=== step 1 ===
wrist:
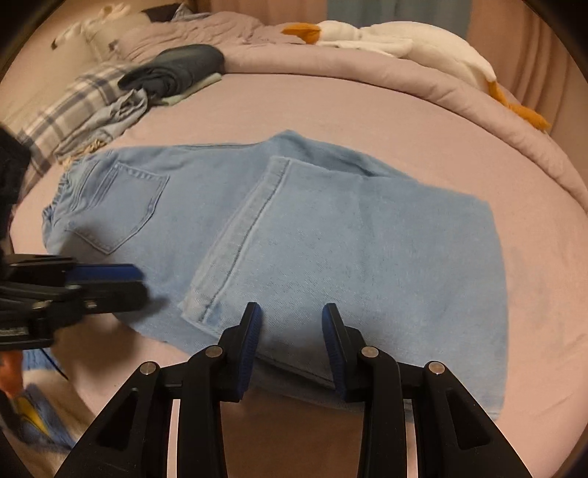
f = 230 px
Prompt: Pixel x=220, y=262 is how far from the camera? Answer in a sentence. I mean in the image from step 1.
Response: The camera is separated from pixel x=220, y=262 by 14.4 centimetres.

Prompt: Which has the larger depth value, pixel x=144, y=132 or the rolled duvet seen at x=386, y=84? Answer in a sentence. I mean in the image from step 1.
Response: Comparing pixel x=144, y=132 with the rolled duvet seen at x=386, y=84, the object at greater depth is the rolled duvet seen at x=386, y=84.

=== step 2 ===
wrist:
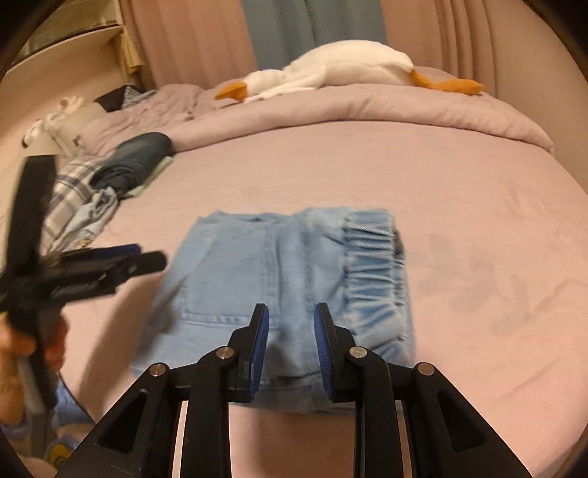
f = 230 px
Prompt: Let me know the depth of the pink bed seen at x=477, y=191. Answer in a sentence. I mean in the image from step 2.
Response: The pink bed seen at x=477, y=191 has a depth from the camera of 22.3 centimetres.

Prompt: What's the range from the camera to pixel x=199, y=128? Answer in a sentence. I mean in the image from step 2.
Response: The distance from the camera to pixel x=199, y=128 is 52.3 centimetres.

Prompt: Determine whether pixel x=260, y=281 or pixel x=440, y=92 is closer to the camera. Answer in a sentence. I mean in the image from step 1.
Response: Of pixel x=440, y=92 and pixel x=260, y=281, the one nearer the lens is pixel x=260, y=281.

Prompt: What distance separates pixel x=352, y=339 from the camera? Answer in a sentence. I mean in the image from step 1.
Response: Pixel x=352, y=339 lies at roughly 8.5 centimetres from the camera.

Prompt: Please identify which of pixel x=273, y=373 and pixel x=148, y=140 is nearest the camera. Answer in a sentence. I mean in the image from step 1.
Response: Between pixel x=148, y=140 and pixel x=273, y=373, the nearer to the camera turns out to be pixel x=273, y=373.

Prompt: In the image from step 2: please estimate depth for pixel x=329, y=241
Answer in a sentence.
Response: Along the camera's viewing axis, pixel x=329, y=241 is 13.7 centimetres out.

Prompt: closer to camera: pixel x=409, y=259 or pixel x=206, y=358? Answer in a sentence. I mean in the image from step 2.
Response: Checking pixel x=409, y=259 against pixel x=206, y=358, the one with less depth is pixel x=206, y=358.

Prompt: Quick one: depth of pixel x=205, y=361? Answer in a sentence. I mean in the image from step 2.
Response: The depth of pixel x=205, y=361 is 6.9 centimetres.

